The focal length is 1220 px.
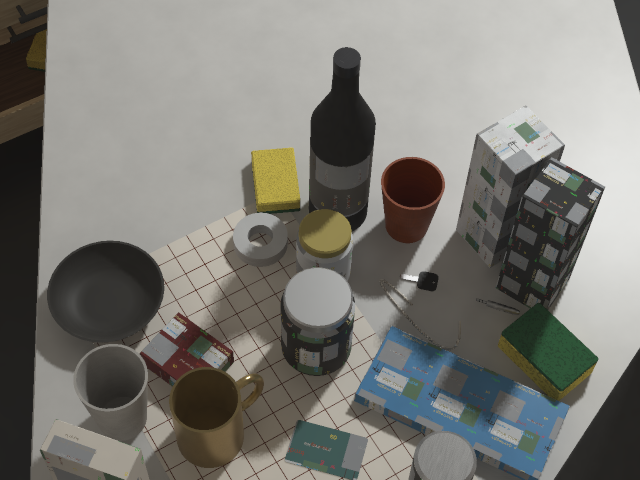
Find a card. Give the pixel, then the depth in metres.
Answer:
[326,450], 1.407 metres

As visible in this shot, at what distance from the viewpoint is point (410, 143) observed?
164.0 centimetres

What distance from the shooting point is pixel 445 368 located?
144.3 centimetres

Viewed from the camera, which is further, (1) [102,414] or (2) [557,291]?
(2) [557,291]

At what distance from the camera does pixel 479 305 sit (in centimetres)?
151.2

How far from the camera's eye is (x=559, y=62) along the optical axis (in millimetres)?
1719

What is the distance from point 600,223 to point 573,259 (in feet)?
0.459

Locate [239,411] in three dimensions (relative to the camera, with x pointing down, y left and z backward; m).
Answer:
(0.186, 0.087, -1.329)

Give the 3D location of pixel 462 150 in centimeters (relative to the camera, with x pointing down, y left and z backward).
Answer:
(-12.0, -19.0, -163.6)

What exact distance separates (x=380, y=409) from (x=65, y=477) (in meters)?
0.374

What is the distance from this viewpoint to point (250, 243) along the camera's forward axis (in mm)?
1530

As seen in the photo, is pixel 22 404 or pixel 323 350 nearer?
pixel 323 350

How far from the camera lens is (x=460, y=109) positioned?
1.672 metres

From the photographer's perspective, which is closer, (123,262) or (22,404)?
(123,262)

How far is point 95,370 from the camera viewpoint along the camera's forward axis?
137.1 centimetres

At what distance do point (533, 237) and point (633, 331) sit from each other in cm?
20.9

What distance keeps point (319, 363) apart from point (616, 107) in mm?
581

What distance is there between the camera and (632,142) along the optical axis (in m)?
1.649
